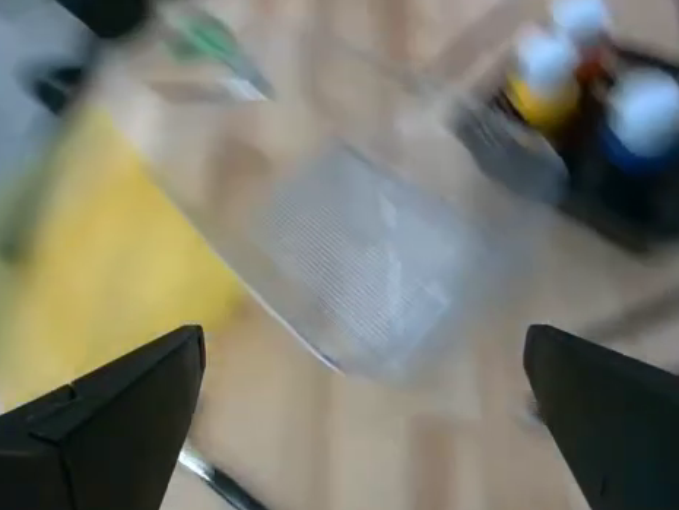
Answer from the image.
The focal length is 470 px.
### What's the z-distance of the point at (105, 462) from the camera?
Roughly 7 cm.

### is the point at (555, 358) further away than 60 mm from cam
Yep

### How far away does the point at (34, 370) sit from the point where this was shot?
About 37 cm from the camera.

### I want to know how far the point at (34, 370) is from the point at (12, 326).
5 cm

